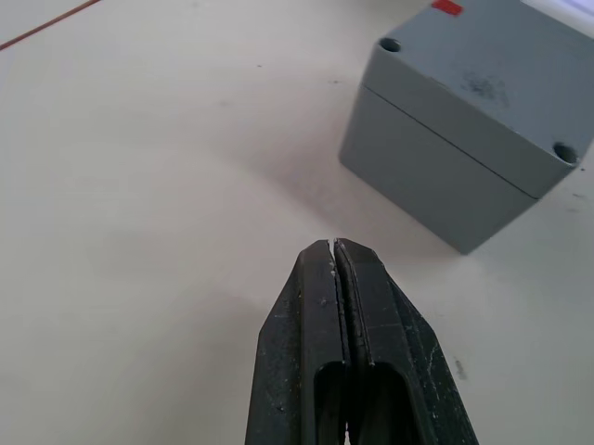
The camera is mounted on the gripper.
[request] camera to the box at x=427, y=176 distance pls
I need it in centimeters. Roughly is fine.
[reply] 14 centimeters
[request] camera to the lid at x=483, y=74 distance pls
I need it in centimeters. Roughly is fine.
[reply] 12 centimeters
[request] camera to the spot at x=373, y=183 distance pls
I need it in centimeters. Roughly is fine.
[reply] 16 centimeters
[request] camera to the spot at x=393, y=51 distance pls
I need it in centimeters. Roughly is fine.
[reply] 13 centimeters
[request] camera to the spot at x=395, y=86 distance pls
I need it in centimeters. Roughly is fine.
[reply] 13 centimeters
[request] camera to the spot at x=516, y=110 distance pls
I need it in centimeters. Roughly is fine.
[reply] 12 centimeters
